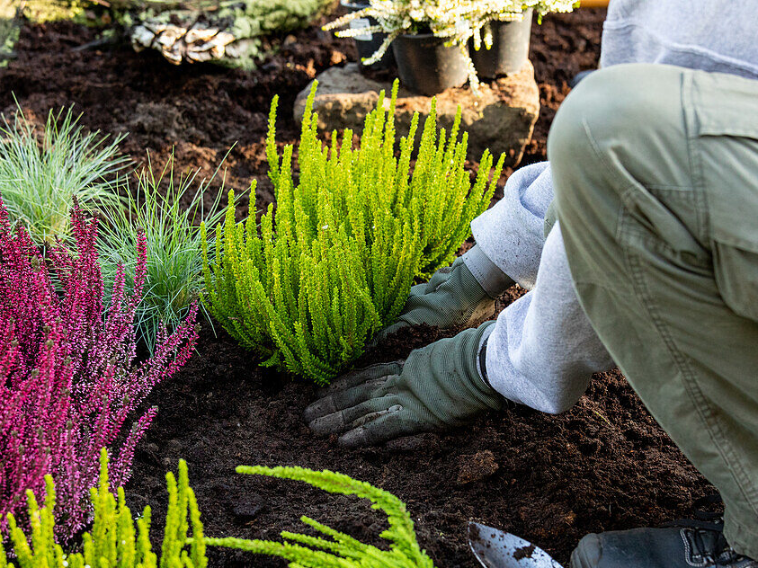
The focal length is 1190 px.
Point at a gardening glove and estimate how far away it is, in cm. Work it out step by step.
Location: (408, 394)
Opposite edges: (309, 428), (484, 370)
Apparent span = sqrt((484 - 309)^2 + (428 - 370)^2) = 184 px
Physical span ≈ 18.7 cm
Depth = focal length * physical span / apparent span = 1190 * 18.7 / 184 = 120.9 cm
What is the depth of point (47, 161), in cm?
163.5
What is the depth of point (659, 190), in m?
0.888
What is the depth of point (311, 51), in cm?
207.7
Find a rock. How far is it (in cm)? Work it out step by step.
Location: (477, 114)
Opposite edges: (298, 96), (535, 118)
Apparent span = sqrt((535 - 298)^2 + (118 - 96)^2) = 238 px
Physical span ≈ 36.5 cm
Depth = focal length * physical span / apparent span = 1190 * 36.5 / 238 = 182.5 cm
